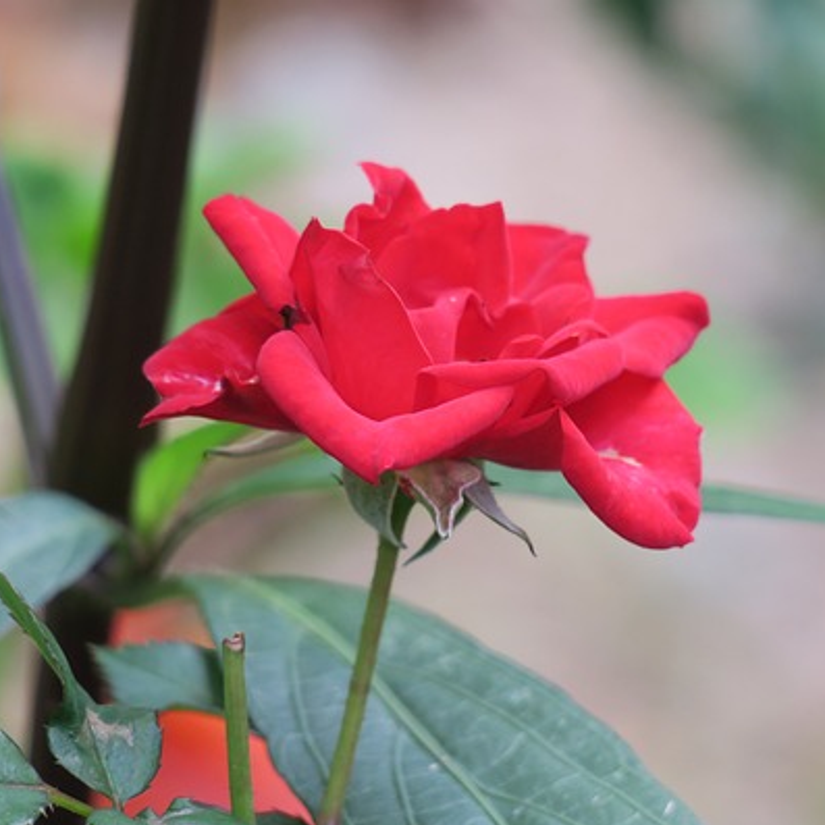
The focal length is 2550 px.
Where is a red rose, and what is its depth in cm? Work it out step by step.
Location: (447, 352)
Edges: (185, 331), (697, 427)
Apparent span = sqrt((697 - 185)^2 + (427 - 331)^2) = 521 px
Physical span ≈ 7.1 cm
Distance = focal length * physical span / apparent span = 2550 * 7.1 / 521 = 34.8 cm
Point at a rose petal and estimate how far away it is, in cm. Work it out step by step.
Location: (366, 431)
Edges: (262, 381), (466, 441)
Apparent span = sqrt((466 - 262)^2 + (441 - 381)^2) = 213 px
Physical span ≈ 2.7 cm
Distance = focal length * physical span / apparent span = 2550 * 2.7 / 213 = 32.3 cm
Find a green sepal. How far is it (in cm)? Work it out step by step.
Location: (379, 503)
Edges: (346, 468), (404, 547)
Apparent span = sqrt((404 - 346)^2 + (547 - 468)^2) = 98 px
Physical span ≈ 1.3 cm
Distance = focal length * physical span / apparent span = 2550 * 1.3 / 98 = 33.8 cm
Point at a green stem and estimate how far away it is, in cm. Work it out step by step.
Location: (237, 732)
Edges: (231, 634), (244, 823)
Apparent span = sqrt((244 - 231)^2 + (823 - 634)^2) = 189 px
Physical span ≈ 2.6 cm
Distance = focal length * physical span / apparent span = 2550 * 2.6 / 189 = 35.1 cm
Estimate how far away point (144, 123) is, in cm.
45.3
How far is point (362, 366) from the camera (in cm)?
34.1
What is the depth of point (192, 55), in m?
0.453
